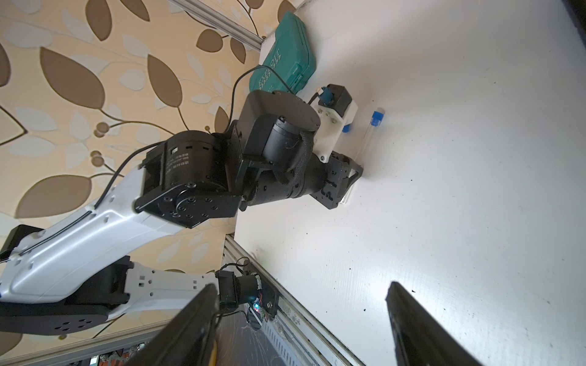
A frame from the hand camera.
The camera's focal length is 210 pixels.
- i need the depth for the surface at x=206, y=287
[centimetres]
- 9.0 centimetres
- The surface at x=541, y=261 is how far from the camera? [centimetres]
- 19.0 centimetres
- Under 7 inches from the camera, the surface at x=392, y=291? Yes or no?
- yes
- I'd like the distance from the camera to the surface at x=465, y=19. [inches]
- 10.3 inches
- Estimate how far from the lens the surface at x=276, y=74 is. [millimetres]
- 527 millimetres
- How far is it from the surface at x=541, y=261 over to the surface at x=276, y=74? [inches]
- 21.4 inches
